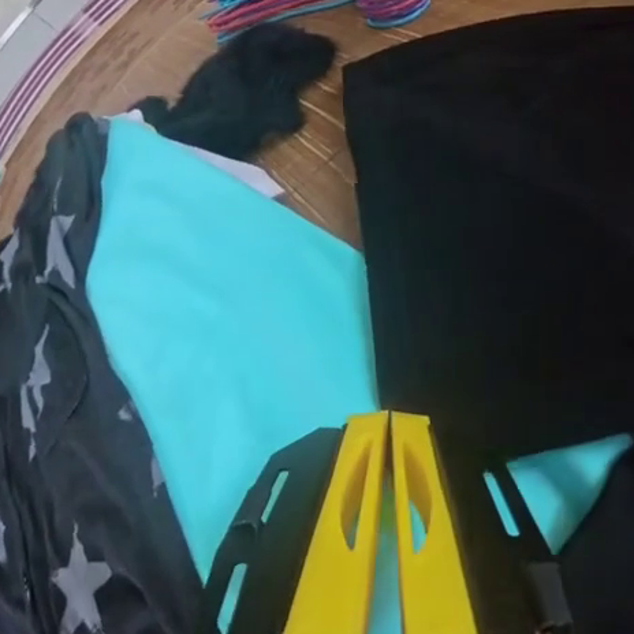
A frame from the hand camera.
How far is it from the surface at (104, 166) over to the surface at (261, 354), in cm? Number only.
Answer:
24.0
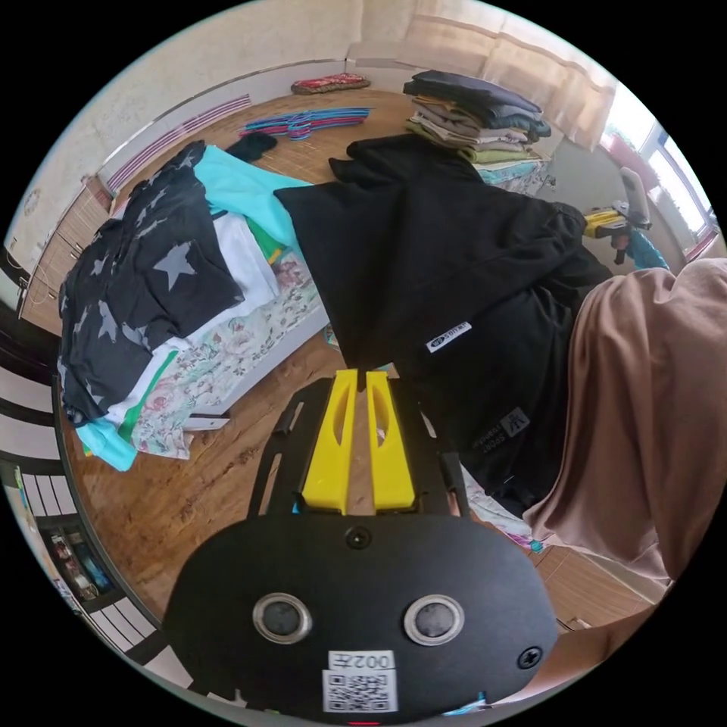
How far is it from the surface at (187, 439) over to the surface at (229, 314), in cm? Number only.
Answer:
60.2
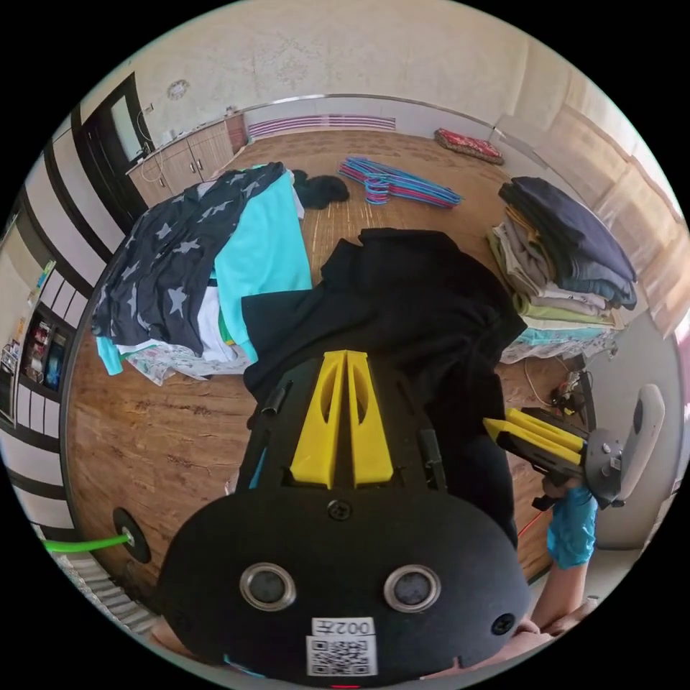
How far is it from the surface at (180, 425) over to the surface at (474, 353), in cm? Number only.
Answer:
134.5
